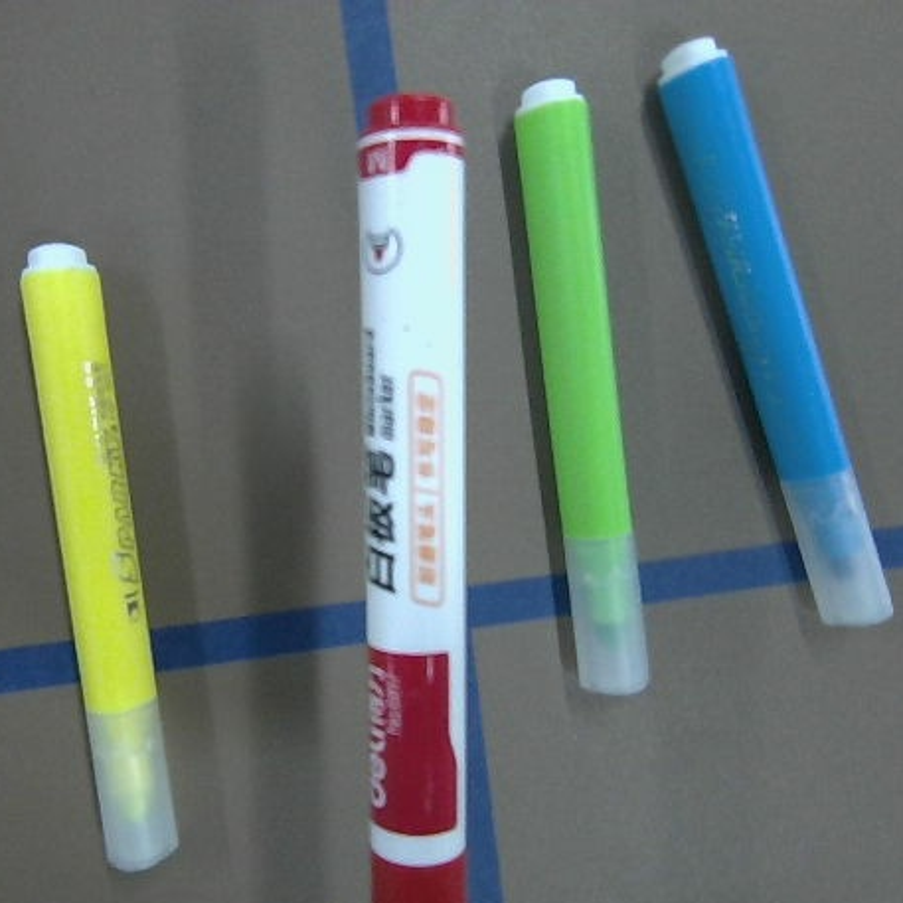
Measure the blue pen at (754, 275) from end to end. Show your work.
Actual size ≈ 13.1 cm
Opposite edges: (685, 42), (859, 623)
Size in pixels = √((859 - 685)² + (623 - 42)²) = 606 px
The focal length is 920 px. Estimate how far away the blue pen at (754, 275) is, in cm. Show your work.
Depth = focal length · actual size / size in pixels = 920 · 13.1 / 606 = 19.9 cm
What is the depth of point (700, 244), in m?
0.206
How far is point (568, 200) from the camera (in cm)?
19.0
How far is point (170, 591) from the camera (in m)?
0.204
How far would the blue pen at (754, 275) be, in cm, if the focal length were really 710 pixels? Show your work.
Depth = focal length · actual size / size in pixels = 710 · 13.1 / 606 = 15.3 cm
